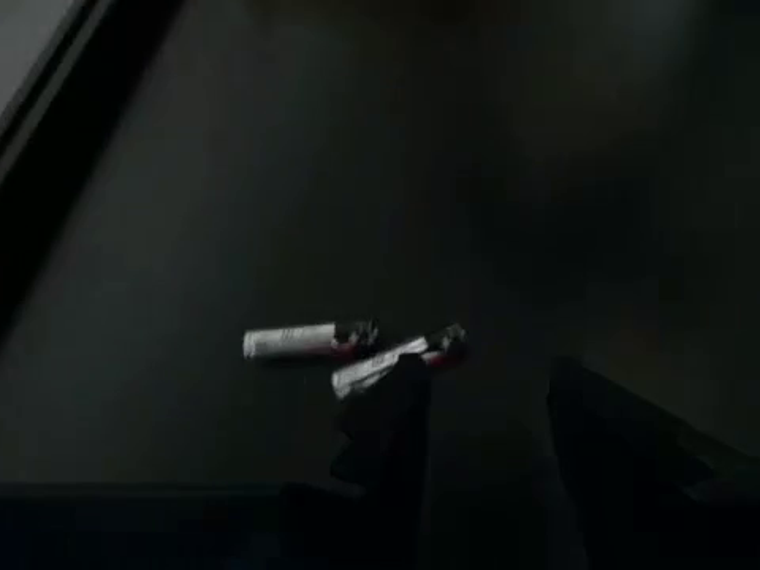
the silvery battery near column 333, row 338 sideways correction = 0.043 meters to the left
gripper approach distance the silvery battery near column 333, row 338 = 0.056 meters
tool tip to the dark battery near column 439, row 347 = 0.061 meters
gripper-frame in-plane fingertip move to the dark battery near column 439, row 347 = 0.009 meters to the left, then 0.021 meters down
